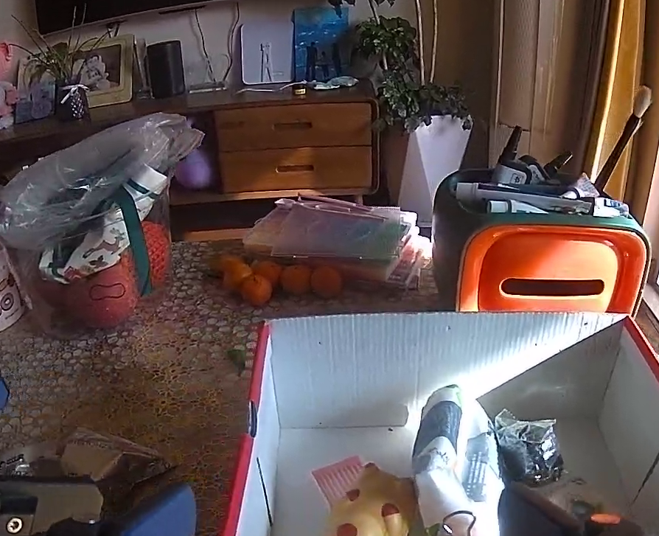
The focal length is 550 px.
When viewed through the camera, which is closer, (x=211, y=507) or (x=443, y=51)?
(x=211, y=507)

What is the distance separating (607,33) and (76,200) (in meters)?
1.432

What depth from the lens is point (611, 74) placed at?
135.8cm

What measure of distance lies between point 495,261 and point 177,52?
5.963 ft

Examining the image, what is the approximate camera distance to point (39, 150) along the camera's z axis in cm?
191.0

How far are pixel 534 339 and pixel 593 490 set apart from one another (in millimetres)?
123

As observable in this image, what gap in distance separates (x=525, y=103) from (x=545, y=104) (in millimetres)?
68

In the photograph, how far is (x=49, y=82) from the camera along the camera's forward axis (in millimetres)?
1942

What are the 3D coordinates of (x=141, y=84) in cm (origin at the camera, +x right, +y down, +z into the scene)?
(-73.5, -74.5, 200.6)

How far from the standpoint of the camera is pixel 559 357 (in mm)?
399

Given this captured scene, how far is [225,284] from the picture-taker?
641 millimetres

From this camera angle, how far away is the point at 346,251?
0.628 m

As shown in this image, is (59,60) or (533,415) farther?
(59,60)

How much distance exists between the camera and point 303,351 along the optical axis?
40.3cm

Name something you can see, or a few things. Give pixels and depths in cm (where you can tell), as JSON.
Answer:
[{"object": "crinkled black packet", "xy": [531, 449], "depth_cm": 33.0}, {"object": "pink ribbed card", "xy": [339, 475]}]

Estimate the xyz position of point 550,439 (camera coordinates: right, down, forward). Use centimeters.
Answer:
(14.6, 11.0, 33.0)

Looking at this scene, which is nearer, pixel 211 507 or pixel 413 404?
pixel 211 507

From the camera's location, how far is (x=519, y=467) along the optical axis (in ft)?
1.104
